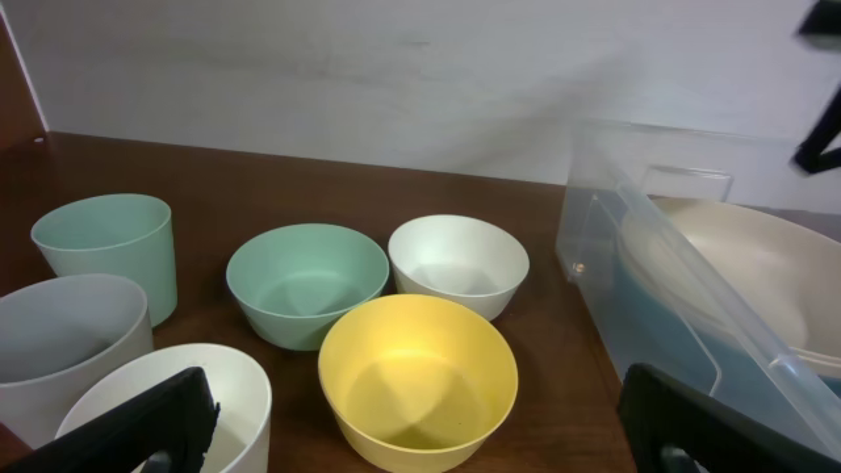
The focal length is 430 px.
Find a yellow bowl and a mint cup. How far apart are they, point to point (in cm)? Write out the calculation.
Yellow bowl: at (415, 359), depth: about 30.7 cm
Mint cup: at (103, 235), depth: about 31.2 cm
Gap in the image plane: about 24.8 cm
Depth gap = 31.2 - 30.7 = 0.5 cm
Total distance = sqrt(gap in the image plane^2 + depth gap^2) = sqrt(24.8^2 + 0.5^2) = 24.8 cm
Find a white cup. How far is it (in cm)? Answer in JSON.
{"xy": [74, 319], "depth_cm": 23.9}
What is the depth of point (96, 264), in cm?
26.2
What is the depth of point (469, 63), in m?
0.55
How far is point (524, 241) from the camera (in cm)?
47.7
